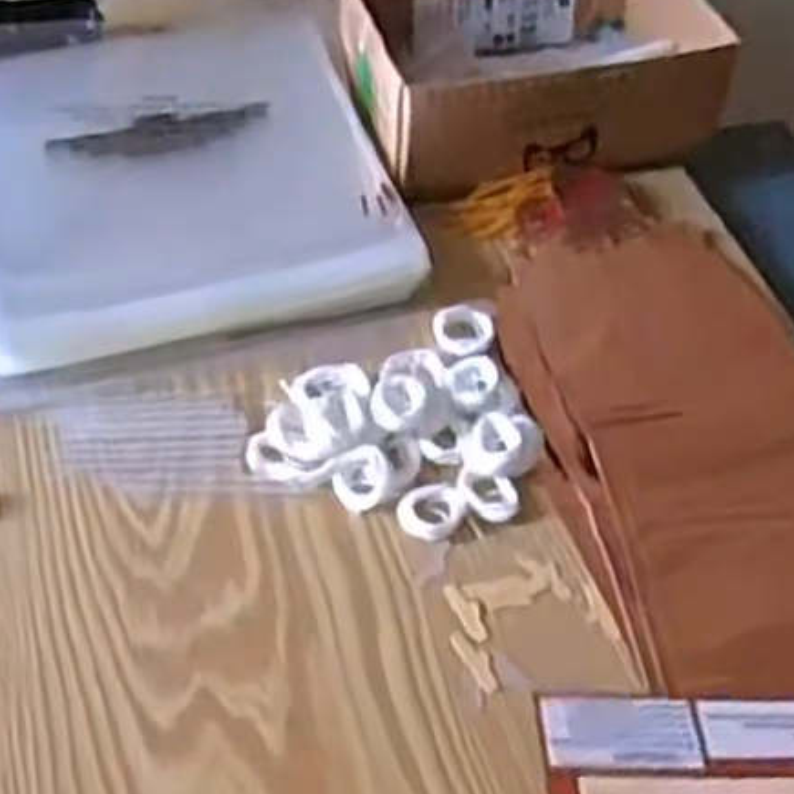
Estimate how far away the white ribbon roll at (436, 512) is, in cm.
50.9
